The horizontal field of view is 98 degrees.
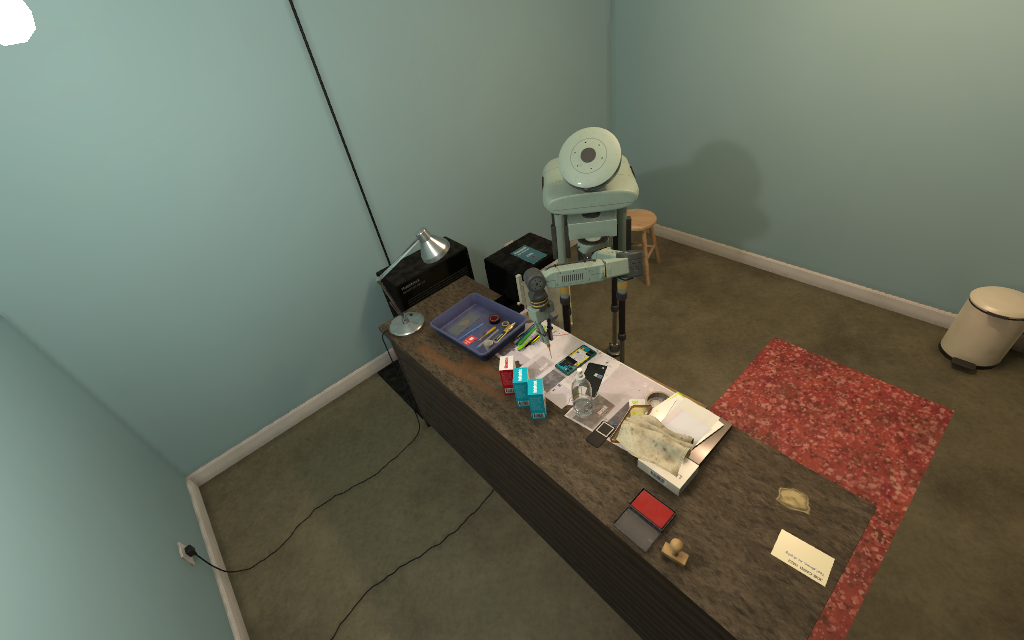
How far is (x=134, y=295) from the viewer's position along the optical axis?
1942mm

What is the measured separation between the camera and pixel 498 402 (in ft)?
5.372

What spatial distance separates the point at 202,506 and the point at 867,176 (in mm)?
4037

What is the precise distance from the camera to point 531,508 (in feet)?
5.935

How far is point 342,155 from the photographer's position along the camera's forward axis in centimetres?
228.8

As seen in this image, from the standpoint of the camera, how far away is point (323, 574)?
200.4cm

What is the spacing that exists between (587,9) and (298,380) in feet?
9.912

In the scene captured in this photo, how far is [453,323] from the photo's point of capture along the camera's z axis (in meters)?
2.031

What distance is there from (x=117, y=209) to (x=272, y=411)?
4.228 ft

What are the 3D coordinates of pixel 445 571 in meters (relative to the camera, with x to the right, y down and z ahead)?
(-0.290, 1.097, 1.938)

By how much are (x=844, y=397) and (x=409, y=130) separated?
2.731m

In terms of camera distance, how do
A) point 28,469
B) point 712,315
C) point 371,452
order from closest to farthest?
point 28,469, point 371,452, point 712,315

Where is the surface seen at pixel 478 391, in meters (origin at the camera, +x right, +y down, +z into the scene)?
(-0.128, 0.273, 1.693)

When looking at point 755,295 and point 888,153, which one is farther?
point 755,295

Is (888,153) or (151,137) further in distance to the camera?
(888,153)

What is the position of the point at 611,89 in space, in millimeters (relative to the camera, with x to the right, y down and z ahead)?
(763, -1768, 3406)

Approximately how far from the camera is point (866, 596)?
165.3 centimetres

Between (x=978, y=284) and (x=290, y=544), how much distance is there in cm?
378.0

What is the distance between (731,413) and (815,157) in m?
1.614

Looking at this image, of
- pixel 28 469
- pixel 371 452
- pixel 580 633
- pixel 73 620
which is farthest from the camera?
pixel 371 452

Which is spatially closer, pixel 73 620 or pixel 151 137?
pixel 73 620

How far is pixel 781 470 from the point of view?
4.224 ft

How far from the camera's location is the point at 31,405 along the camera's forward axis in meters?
1.489
